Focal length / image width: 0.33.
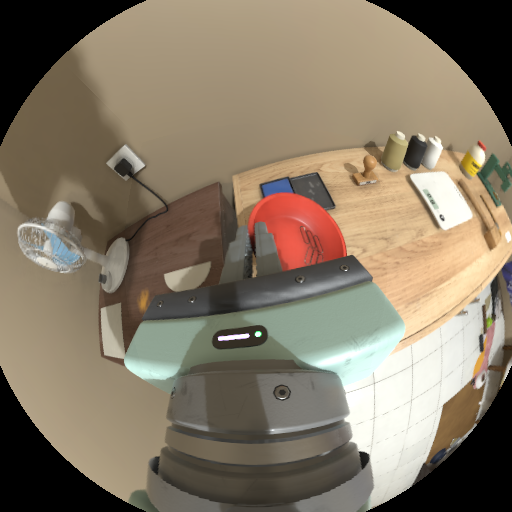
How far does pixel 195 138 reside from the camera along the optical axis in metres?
0.297

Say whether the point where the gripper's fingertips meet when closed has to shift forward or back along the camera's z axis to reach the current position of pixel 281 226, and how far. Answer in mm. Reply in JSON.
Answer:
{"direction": "forward", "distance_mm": 42}

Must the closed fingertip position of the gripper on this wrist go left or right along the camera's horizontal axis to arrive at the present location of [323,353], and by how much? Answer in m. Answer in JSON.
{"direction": "right", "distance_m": 0.021}

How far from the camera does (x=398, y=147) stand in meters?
0.229

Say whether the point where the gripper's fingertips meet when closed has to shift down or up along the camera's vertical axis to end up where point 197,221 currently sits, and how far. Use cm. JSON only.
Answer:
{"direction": "up", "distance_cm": 6.3}

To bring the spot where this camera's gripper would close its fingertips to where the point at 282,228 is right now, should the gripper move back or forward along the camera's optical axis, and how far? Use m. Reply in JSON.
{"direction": "forward", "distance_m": 0.041}

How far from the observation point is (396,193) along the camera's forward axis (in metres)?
0.281

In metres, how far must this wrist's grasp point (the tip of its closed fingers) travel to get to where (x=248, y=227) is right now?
0.014

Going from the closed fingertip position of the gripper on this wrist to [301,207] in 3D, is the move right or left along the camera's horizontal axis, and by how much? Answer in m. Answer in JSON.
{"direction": "right", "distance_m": 0.067}

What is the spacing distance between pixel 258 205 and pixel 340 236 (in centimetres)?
11.8

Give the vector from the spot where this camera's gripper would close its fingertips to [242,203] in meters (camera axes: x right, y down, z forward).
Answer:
(-0.029, -0.099, 0.196)

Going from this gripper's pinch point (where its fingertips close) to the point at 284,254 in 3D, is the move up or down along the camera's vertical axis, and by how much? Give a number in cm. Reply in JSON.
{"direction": "down", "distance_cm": 2.3}

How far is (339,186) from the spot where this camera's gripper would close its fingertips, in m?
0.275

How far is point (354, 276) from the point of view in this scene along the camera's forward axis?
0.060m

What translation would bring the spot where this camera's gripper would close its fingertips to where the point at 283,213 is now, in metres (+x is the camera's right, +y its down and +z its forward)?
(0.042, -0.036, 0.047)

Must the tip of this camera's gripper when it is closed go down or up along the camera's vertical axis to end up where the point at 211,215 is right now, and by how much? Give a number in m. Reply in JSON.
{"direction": "up", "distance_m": 0.075}

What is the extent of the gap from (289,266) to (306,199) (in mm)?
96

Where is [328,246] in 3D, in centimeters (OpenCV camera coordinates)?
(10.3, -1.3, 22.2)

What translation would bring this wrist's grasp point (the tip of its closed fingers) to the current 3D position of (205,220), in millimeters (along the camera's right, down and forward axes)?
(-121, -63, 209)

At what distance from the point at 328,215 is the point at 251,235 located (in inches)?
4.80
